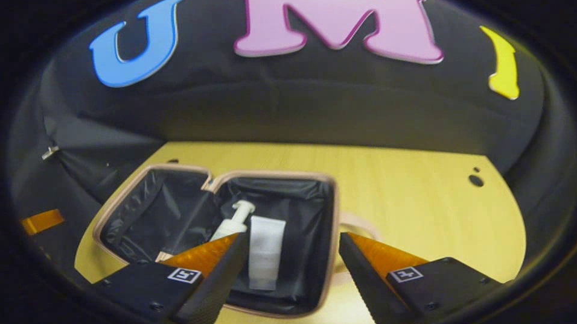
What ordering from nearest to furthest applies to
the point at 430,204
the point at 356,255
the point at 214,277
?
the point at 214,277
the point at 356,255
the point at 430,204

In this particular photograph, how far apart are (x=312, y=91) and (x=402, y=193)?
1.020 ft

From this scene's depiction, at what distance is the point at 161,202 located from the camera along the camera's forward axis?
316 mm

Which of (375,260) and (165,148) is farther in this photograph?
(165,148)

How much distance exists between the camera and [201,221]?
25.9cm

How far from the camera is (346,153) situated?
448mm

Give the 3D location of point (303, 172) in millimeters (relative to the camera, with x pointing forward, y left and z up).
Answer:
(320, -26, -21)

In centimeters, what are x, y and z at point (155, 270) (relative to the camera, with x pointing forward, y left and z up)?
(5.7, 7.2, -6.2)

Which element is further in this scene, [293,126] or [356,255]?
[293,126]

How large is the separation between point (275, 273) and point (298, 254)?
4.9cm

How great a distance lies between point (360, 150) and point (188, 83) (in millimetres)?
482

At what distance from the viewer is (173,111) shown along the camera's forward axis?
0.44 meters

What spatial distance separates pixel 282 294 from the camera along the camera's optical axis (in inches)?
7.38

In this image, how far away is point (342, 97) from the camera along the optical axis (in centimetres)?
34.9

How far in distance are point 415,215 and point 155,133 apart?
77.1 centimetres

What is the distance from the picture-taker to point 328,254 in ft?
0.68

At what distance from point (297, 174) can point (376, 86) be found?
263 millimetres

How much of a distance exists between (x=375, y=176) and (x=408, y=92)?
23.6cm

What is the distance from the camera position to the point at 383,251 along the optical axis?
97mm

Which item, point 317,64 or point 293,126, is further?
point 293,126

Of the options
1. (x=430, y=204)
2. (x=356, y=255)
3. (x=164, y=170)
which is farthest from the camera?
(x=164, y=170)

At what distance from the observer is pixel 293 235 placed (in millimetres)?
267

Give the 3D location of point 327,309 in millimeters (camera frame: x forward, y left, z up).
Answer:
(163, -56, -233)
